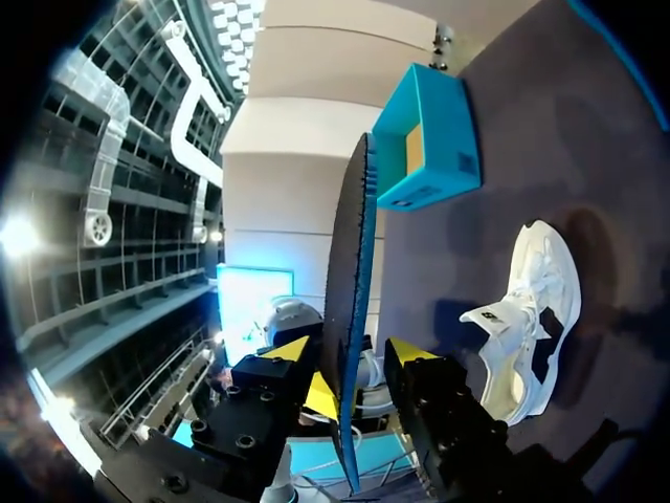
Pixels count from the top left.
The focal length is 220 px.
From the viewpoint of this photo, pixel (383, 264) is 0.9 m away.
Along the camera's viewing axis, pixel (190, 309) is 6.2 m out.
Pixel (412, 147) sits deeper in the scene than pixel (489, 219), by 0.3 m.
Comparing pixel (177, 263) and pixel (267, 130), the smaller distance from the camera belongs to pixel (267, 130).
